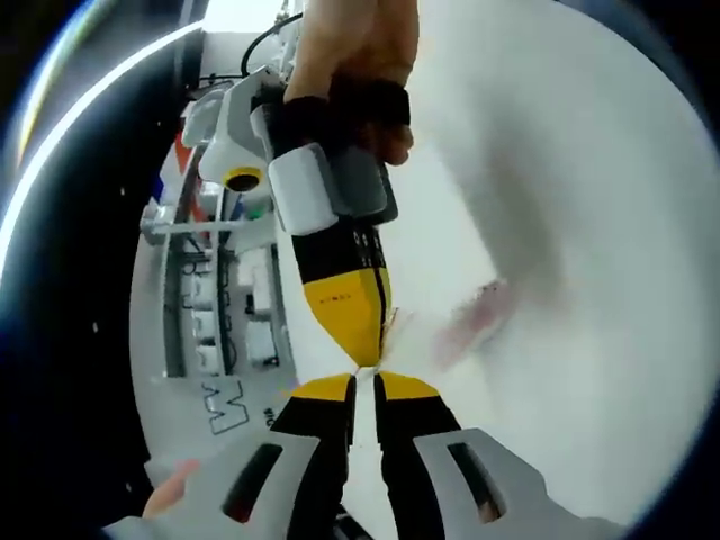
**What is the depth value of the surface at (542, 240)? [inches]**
Approx. 5.1 in.

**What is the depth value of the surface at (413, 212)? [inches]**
Approx. 9.9 in.

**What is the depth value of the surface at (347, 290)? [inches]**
Approx. 4.1 in.

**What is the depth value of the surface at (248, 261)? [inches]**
Approx. 89.0 in.

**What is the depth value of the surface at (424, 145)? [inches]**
Approx. 8.8 in.

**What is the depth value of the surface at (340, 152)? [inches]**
Approx. 3.8 in.

